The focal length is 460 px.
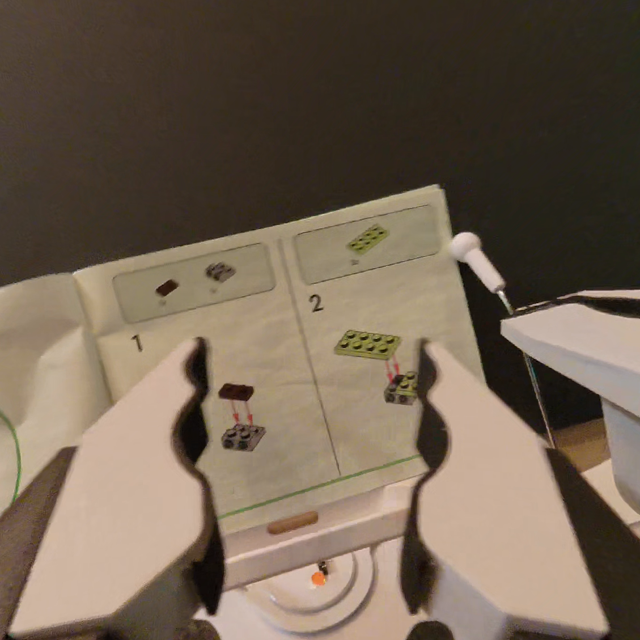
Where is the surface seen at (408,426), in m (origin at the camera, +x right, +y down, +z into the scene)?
(0.035, 0.042, 0.173)

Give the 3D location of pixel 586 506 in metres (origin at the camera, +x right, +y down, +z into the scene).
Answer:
(0.046, 0.033, 0.075)

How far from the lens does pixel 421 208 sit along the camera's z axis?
7.12 inches

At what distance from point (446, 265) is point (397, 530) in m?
0.10

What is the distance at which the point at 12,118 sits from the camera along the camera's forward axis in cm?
16.4

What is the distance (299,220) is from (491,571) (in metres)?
0.14

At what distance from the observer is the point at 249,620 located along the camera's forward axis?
10.45 inches

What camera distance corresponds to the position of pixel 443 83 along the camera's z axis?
18.5cm

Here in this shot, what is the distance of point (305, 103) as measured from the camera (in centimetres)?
17.8

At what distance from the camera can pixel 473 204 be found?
183 millimetres

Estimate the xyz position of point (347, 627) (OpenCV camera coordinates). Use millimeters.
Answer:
(17, 186, 250)

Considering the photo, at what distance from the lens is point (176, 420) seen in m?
0.10

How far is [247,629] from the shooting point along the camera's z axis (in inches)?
10.22

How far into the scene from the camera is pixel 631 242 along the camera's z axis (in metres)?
0.19
